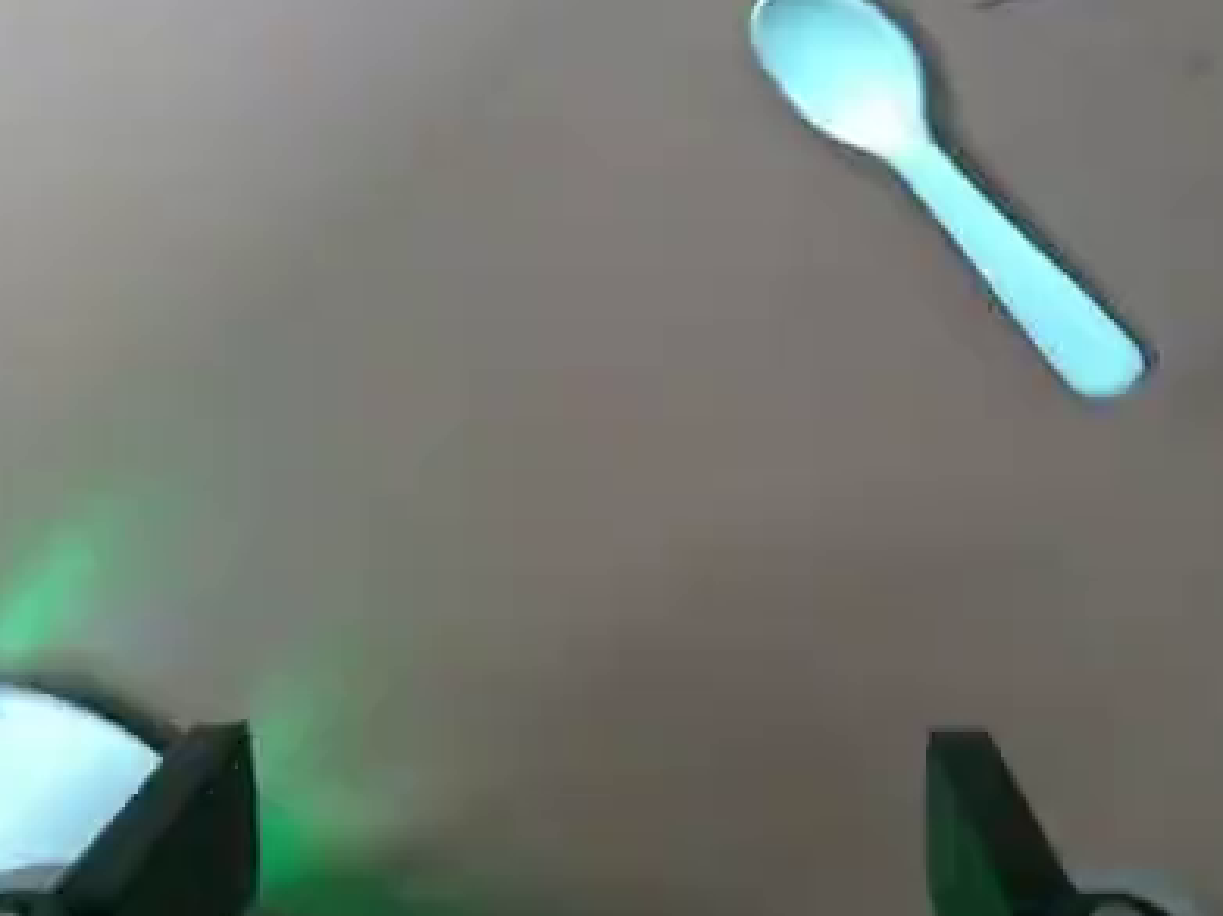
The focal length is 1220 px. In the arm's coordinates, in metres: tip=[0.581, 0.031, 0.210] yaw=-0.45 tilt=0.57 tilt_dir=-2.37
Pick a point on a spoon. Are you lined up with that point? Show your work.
Spoon: at (833, 51)
Where the gripper would land: (796, 72)
Gap right in the picture ≈ 0.009 m
Gap up in the picture ≈ 0.007 m
Picture right, in the arm's axes = (cos(yaw), sin(yaw)) = (cos(-0.45), sin(-0.45)) = (0.900, -0.435)
Picture up, in the arm's axes = (-sin(yaw), cos(yaw)) = (0.435, 0.900)
Move = gap right × picture right + gap up × picture up = 0.009 × (0.900, -0.435) + 0.007 × (0.435, 0.900) = (0.011, 0.002) m
Goal = tip + move = (0.581, 0.031) + (0.011, 0.002) = (0.592, 0.033) m
Length of the move = √(0.011² + 0.002²) = 0.011 m
Lined up (within 0.02 m)? 0.011 < 0.02, so yes
